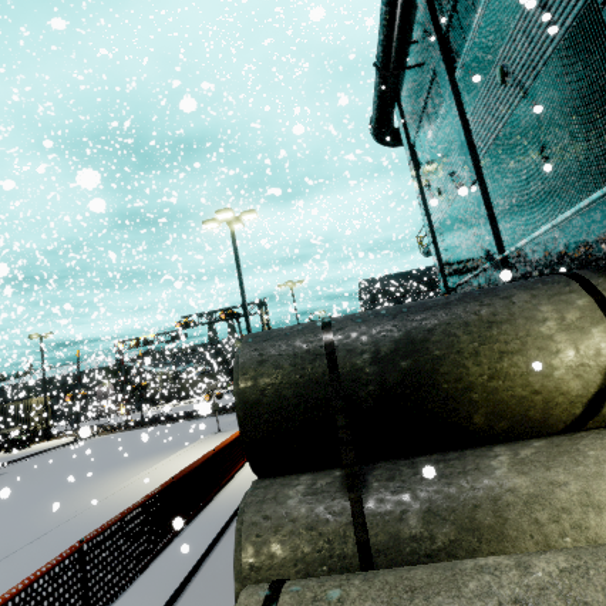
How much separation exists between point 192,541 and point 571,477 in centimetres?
732

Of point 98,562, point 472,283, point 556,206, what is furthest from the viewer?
point 472,283

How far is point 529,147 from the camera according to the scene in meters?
10.6

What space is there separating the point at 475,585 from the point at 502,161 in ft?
38.8

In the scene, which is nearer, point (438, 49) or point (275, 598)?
point (275, 598)

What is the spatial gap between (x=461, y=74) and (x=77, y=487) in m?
20.6

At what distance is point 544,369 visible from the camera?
17.3ft

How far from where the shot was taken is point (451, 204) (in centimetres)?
1799

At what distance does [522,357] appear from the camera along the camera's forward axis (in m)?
5.31

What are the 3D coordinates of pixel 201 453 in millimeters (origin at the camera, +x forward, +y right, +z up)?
(19810, -4436, -6348)

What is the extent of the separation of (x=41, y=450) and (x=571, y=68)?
126 feet

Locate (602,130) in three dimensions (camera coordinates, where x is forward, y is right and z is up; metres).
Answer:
(7.95, 5.10, 3.00)

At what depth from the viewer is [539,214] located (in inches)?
431

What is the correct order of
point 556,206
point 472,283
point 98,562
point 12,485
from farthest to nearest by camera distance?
point 12,485 → point 472,283 → point 556,206 → point 98,562

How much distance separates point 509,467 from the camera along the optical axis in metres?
4.74

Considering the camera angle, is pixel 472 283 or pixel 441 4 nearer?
pixel 441 4

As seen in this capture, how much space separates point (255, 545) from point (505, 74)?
429 inches

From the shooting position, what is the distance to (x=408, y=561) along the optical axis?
429 cm

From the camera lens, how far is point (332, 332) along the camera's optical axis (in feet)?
19.4

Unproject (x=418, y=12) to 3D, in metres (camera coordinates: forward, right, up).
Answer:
(16.39, 4.24, 10.80)

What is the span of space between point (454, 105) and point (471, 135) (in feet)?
3.96

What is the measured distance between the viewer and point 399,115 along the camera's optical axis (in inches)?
900

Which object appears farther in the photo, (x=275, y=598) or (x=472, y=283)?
(x=472, y=283)
